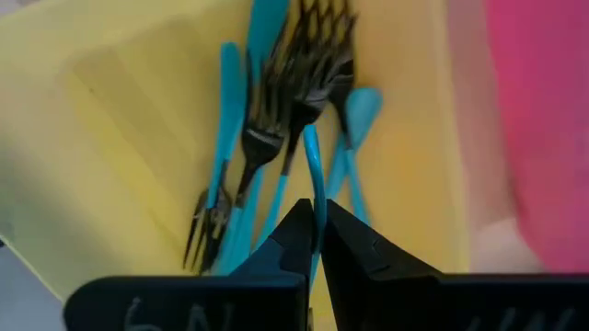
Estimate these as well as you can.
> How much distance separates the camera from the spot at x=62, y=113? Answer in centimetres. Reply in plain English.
The estimated depth of the spot at x=62, y=113 from the camera is 17.1 cm.
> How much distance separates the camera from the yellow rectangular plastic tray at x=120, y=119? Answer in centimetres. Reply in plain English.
The estimated depth of the yellow rectangular plastic tray at x=120, y=119 from the camera is 17.4 cm.
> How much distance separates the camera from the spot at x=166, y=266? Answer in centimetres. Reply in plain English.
The estimated depth of the spot at x=166, y=266 from the camera is 21.3 cm.
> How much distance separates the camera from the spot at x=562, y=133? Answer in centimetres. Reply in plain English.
The estimated depth of the spot at x=562, y=133 from the camera is 18.2 cm.
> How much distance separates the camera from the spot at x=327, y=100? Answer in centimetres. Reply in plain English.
The estimated depth of the spot at x=327, y=100 from the camera is 17.0 cm.
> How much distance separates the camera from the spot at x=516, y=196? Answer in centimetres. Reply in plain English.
The estimated depth of the spot at x=516, y=196 from the camera is 20.0 cm.
